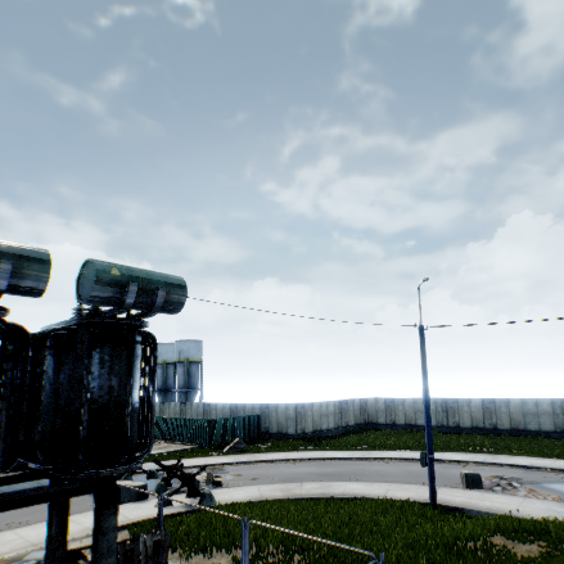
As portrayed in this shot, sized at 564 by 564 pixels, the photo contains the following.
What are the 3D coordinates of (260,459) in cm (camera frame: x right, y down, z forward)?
(-149, 1300, 2912)

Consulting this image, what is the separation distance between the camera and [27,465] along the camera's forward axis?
28.2m

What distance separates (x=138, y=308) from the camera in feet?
26.4

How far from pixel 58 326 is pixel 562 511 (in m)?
18.5

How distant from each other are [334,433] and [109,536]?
124 ft

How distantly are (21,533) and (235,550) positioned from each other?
8.60m

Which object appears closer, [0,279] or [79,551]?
[0,279]

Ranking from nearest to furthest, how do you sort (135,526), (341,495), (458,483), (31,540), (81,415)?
1. (81,415)
2. (31,540)
3. (135,526)
4. (341,495)
5. (458,483)

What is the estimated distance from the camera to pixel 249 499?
61.8 ft

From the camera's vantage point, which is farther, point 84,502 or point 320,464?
point 320,464

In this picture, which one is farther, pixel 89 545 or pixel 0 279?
pixel 89 545

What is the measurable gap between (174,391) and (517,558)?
191ft

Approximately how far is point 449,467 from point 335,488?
932cm

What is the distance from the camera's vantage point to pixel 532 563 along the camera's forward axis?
10.1 metres

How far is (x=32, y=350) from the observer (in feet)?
27.1

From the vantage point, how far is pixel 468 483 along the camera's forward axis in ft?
62.4

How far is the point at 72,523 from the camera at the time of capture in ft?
54.7

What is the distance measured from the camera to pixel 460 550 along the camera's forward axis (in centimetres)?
1087

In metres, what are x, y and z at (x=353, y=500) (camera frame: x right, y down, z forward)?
(3.27, 9.91, 17.54)

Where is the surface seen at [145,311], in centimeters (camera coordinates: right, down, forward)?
(-258, 63, 820)

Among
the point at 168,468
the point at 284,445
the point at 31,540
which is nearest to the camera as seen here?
the point at 31,540

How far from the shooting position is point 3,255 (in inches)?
253

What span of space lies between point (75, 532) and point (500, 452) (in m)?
26.7
